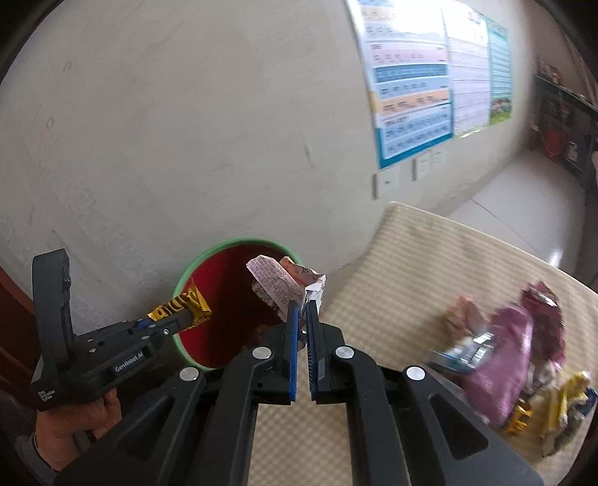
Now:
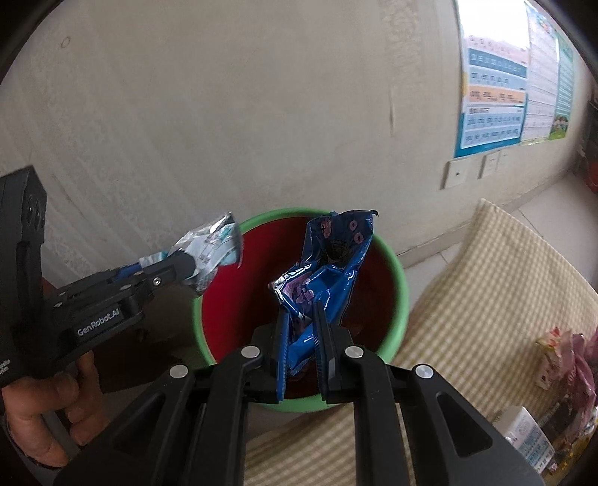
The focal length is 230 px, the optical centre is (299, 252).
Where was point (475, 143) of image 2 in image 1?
[400, 150]
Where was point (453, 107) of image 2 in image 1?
[367, 126]
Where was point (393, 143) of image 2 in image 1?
[314, 172]
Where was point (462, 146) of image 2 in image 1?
[386, 157]
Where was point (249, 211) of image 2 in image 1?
[208, 247]
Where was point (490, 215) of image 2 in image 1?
[395, 214]
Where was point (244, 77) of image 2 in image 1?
[185, 146]
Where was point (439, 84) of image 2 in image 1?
[347, 110]
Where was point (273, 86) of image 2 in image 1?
[207, 150]
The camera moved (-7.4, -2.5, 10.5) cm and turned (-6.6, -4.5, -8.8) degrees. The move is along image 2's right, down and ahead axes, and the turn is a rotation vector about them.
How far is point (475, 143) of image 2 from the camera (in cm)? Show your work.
Same point in image 1: (400, 150)
Lens distortion: too large to triangulate
Depth ≈ 40.9 cm
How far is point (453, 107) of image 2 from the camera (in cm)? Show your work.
Same point in image 1: (367, 126)
Lens distortion: too large to triangulate
Depth ≈ 32.8 cm
